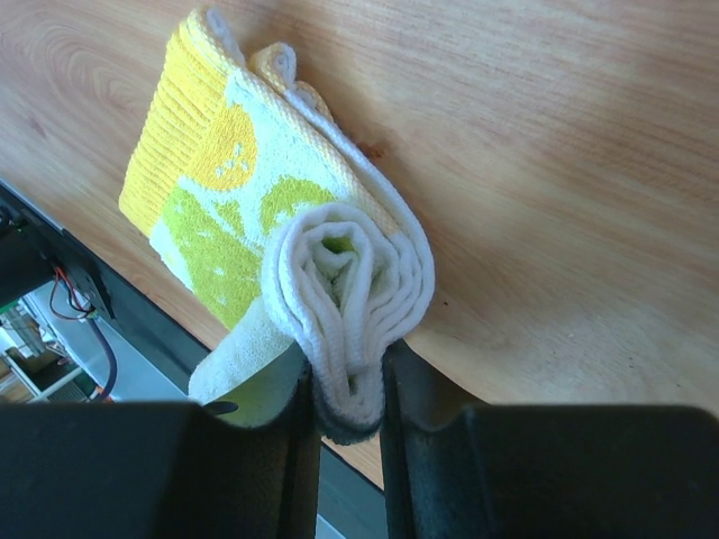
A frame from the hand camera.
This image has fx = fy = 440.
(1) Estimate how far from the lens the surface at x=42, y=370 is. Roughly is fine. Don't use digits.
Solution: Four thousand two hundred twenty-four millimetres
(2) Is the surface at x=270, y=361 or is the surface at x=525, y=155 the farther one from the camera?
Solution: The surface at x=270, y=361
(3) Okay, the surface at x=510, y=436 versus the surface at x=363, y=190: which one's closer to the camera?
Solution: The surface at x=510, y=436
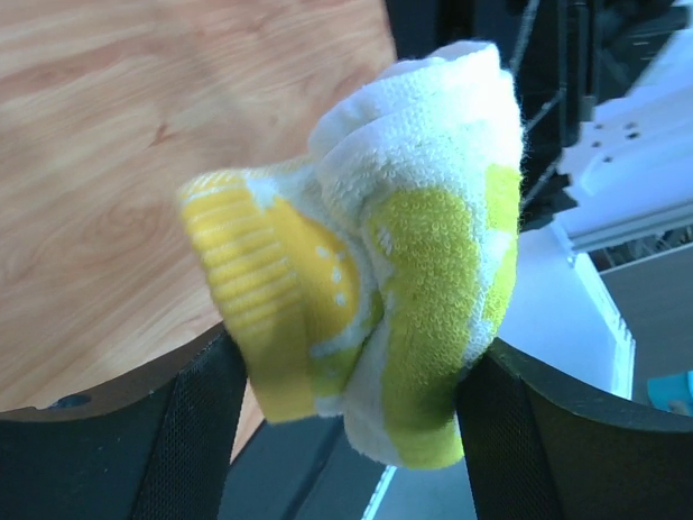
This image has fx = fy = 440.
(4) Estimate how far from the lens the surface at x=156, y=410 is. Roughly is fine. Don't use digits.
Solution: Seventy-eight millimetres
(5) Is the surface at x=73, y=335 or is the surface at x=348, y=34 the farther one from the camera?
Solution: The surface at x=348, y=34
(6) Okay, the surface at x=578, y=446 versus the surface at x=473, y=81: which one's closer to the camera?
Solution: The surface at x=578, y=446
